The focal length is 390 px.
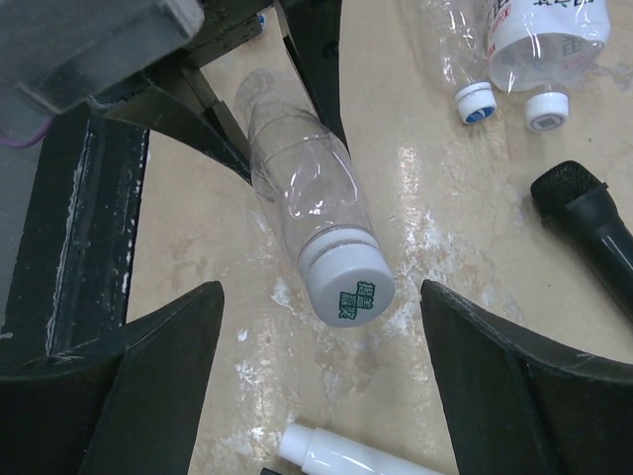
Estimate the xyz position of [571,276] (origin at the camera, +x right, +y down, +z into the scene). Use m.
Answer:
(0.199, 0.027, 0.310)

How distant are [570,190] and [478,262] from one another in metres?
0.086

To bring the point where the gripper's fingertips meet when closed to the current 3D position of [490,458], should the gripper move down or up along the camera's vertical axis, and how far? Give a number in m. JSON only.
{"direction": "down", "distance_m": 0.031}

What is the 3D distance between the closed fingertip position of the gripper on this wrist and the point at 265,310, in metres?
0.191

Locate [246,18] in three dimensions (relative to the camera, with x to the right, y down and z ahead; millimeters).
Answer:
(-32, -93, 159)

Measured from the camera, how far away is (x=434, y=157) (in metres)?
0.350

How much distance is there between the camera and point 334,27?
0.468ft

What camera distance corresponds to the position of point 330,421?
11.86 inches

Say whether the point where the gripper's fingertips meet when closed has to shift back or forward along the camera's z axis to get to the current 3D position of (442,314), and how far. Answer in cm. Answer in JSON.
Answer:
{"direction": "back", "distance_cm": 2.9}

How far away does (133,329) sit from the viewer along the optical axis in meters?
0.096

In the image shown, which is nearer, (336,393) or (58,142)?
(336,393)

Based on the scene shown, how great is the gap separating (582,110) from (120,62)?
1.292 feet

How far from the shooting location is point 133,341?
87 millimetres

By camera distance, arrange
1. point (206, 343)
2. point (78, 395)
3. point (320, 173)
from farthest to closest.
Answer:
1. point (320, 173)
2. point (206, 343)
3. point (78, 395)

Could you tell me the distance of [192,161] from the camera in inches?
14.78

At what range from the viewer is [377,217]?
1.118 feet

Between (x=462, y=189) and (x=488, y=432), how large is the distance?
28.0cm

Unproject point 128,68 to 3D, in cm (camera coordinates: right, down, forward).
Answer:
(-3.9, -3.5, 7.7)

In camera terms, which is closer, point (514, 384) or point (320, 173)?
point (514, 384)

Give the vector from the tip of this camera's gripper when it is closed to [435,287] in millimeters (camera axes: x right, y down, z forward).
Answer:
(39, -3, -17)

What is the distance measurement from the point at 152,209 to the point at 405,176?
0.237 meters

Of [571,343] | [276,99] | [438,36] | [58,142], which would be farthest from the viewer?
[58,142]

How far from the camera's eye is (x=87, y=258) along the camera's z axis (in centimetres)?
35.5

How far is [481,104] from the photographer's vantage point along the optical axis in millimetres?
324

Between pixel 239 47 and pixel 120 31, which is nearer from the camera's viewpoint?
pixel 120 31

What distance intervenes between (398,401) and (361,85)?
287mm

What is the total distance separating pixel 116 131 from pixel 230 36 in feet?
0.909
